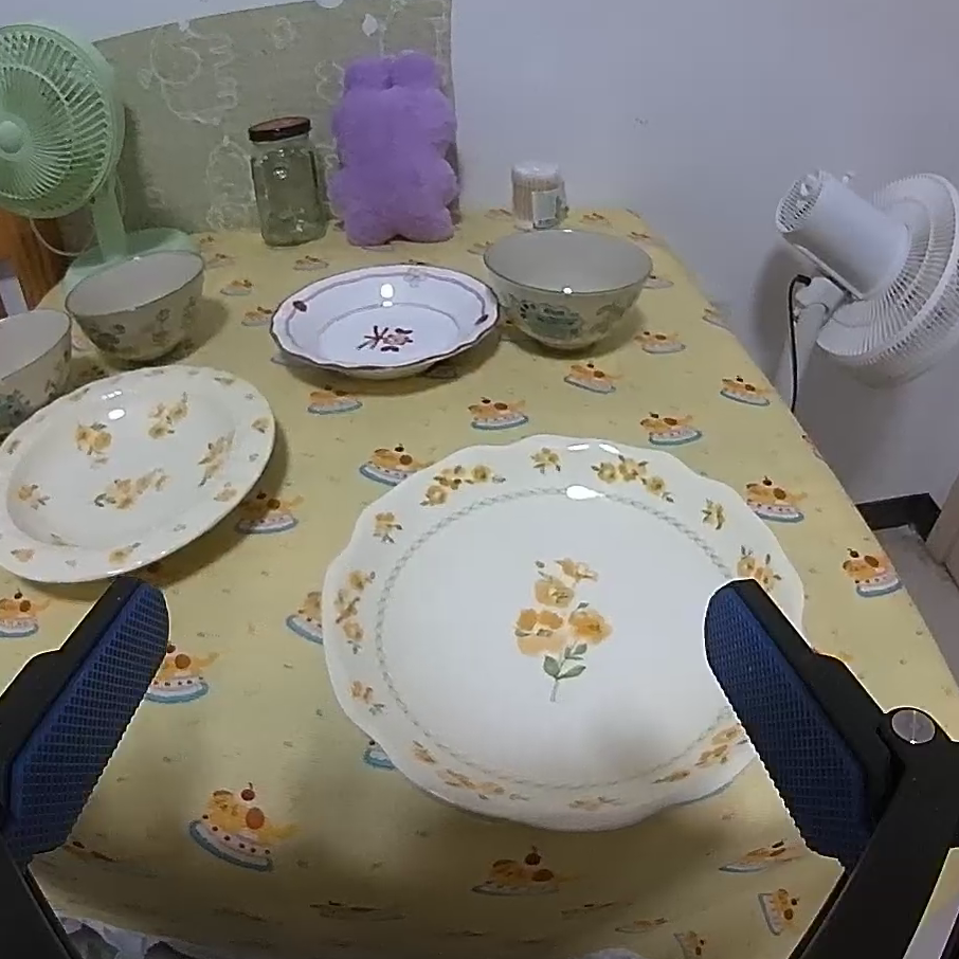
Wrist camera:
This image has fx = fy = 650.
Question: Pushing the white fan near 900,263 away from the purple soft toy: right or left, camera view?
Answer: Right.

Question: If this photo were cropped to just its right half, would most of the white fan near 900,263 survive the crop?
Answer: Yes.

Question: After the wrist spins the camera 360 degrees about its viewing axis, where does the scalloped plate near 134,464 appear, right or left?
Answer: Left.

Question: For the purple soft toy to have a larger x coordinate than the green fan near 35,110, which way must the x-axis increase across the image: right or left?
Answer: Right.

